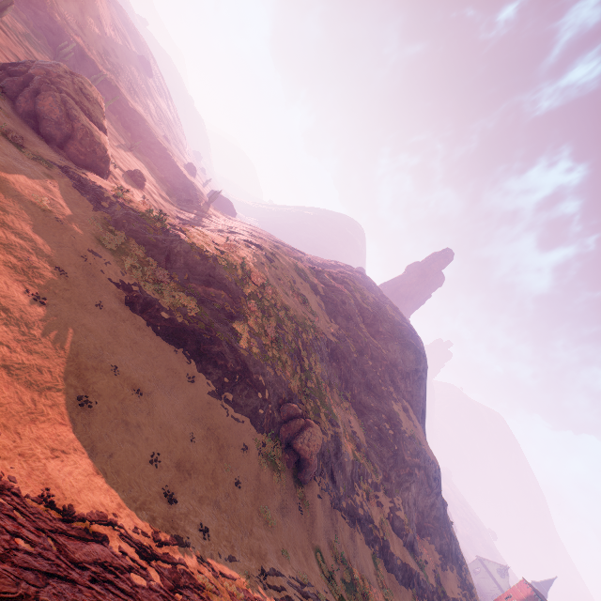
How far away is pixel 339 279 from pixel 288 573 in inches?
1914

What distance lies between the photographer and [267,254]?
38.9 meters

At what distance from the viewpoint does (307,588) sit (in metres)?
14.5

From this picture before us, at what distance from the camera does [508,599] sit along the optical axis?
56.7 meters

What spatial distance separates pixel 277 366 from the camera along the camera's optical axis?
25.3m

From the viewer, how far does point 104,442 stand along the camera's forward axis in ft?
35.3

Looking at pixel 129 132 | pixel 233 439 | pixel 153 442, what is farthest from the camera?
pixel 129 132

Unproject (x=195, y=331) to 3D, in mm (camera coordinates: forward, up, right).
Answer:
(20609, -2093, -7181)

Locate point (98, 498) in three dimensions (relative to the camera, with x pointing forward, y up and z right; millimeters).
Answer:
(8875, -5838, -5977)

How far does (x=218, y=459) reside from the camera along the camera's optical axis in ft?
53.1

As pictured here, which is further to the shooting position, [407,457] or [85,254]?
[407,457]

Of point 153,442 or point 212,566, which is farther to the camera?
point 153,442

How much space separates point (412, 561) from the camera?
31.2 metres

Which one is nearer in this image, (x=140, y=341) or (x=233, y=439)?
(x=140, y=341)

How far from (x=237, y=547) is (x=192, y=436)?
17.5 ft

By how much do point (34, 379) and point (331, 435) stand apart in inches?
943

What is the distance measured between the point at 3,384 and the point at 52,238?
9.30 meters

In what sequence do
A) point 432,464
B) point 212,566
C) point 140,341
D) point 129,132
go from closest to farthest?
point 212,566 → point 140,341 → point 432,464 → point 129,132

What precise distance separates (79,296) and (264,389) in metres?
13.4

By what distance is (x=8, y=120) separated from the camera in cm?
2019

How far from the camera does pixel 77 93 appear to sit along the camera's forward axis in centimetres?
2473

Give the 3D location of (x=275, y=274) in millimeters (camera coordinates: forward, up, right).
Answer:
(37094, 3188, -3072)

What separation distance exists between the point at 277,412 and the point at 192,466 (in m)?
9.70
